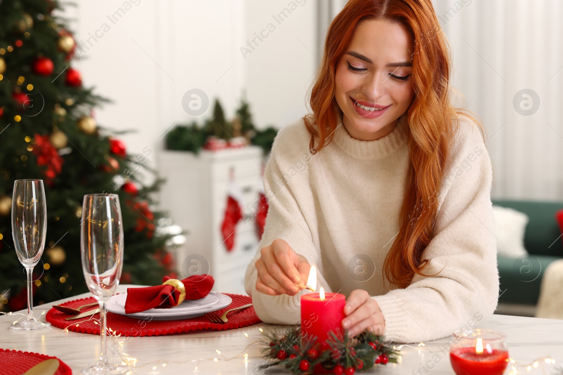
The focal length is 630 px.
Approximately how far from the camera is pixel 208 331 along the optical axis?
118 centimetres

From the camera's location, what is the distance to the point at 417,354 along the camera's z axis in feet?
3.43

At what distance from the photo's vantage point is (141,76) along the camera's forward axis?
443 cm

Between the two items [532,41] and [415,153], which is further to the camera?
[532,41]

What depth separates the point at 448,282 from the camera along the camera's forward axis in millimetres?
1230

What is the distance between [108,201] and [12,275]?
72.4 inches

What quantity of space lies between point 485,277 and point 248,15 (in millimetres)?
4829

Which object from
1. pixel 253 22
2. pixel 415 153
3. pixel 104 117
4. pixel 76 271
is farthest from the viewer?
pixel 253 22

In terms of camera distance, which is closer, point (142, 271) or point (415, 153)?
point (415, 153)

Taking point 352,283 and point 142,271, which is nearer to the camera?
point 352,283

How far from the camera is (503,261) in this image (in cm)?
390

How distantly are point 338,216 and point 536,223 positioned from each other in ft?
10.3

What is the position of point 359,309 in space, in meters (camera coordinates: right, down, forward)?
(0.13, 0.20, 1.03)

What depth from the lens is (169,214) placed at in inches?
184

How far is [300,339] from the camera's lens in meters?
0.96

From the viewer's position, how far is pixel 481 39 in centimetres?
474

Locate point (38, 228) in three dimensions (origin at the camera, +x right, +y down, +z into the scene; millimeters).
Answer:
(-472, 79, 1222)

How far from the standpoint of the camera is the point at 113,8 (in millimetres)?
4155

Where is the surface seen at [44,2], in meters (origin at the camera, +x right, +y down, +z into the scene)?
(-0.99, -0.77, 2.62)

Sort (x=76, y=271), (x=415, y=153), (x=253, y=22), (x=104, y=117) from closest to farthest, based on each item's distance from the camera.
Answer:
1. (x=415, y=153)
2. (x=76, y=271)
3. (x=104, y=117)
4. (x=253, y=22)

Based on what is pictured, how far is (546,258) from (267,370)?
11.6 feet

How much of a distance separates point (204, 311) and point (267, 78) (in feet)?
15.1

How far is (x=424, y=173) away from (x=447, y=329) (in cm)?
40
